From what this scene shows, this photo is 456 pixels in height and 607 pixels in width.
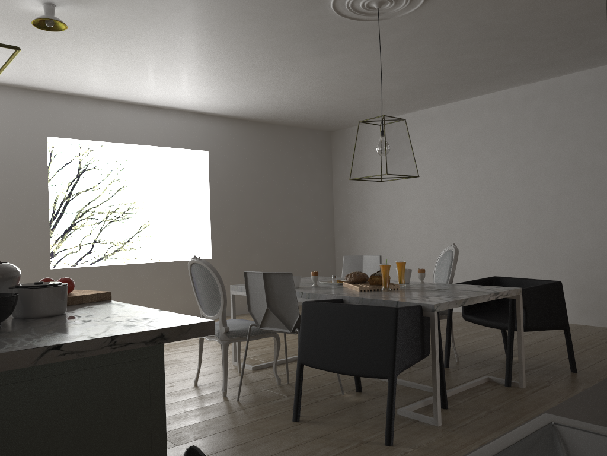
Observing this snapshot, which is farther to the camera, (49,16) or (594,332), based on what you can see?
(594,332)

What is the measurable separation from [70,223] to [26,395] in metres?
4.73

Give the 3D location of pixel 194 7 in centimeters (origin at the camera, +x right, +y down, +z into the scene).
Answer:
(-68, -137, 328)

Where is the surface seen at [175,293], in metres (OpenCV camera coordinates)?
(-1.41, 0.72, 5.82)

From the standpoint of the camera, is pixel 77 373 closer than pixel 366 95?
Yes

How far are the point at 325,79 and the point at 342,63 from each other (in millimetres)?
448

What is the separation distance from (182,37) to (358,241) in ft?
13.2

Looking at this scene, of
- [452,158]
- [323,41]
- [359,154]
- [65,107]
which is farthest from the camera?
[359,154]

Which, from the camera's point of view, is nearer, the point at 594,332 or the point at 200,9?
the point at 200,9

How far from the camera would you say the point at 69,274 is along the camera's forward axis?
509 centimetres

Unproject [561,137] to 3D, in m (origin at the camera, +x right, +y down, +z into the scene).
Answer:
(2.48, -0.87, 5.06)

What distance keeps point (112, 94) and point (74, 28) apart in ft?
5.40

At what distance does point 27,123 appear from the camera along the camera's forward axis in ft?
16.0

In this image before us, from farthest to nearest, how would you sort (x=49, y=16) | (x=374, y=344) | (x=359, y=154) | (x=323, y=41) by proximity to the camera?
(x=359, y=154)
(x=323, y=41)
(x=49, y=16)
(x=374, y=344)

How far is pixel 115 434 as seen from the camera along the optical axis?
129 centimetres

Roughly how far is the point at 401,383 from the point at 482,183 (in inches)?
125

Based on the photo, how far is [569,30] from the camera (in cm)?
388

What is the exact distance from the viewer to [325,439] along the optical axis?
2396mm

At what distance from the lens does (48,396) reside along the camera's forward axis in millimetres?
1191

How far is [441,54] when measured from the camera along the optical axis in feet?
14.2

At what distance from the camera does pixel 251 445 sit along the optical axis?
2361 mm

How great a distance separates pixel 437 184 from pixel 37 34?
431cm

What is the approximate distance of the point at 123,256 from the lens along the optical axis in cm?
586
